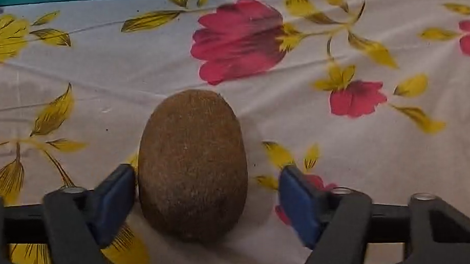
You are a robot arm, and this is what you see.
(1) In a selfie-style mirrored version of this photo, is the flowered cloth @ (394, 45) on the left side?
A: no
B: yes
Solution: B
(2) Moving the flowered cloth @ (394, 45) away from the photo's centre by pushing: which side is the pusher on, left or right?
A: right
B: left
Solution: B
